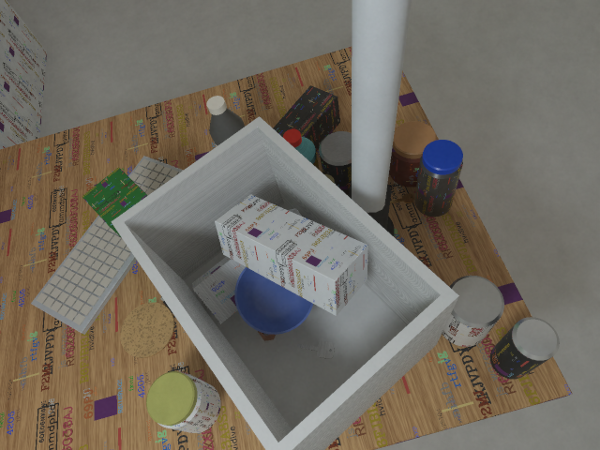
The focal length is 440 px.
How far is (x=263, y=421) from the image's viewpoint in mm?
463

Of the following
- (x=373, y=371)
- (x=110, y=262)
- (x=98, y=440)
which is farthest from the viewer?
(x=110, y=262)

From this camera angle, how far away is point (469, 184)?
5.205ft

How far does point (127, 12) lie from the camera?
2.411m

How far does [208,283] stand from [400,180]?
0.387m

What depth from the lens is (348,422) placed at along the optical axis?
60.1 centimetres

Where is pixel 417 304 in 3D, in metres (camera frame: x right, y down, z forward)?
(0.154, 0.104, 0.582)

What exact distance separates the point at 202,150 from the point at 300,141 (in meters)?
0.290

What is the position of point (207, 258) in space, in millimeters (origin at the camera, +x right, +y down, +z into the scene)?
(-166, 60, 800)

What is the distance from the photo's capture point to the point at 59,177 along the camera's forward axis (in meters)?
0.968

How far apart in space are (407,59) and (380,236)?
160.9cm

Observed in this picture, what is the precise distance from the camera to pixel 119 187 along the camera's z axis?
0.655m

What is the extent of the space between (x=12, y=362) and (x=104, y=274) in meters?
0.210

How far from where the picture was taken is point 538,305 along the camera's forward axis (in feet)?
4.431

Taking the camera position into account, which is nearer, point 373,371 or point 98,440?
point 373,371

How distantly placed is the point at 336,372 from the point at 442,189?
0.330 metres

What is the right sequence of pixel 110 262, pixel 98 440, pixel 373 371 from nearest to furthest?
pixel 373 371 → pixel 98 440 → pixel 110 262

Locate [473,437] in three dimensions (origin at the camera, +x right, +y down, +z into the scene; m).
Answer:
(0.473, 0.577, 1.210)

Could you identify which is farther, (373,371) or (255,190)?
(255,190)

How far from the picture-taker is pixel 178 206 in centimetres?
66.0

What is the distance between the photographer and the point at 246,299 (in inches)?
26.63

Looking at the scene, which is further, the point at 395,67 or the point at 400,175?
the point at 400,175

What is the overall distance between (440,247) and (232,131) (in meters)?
0.405
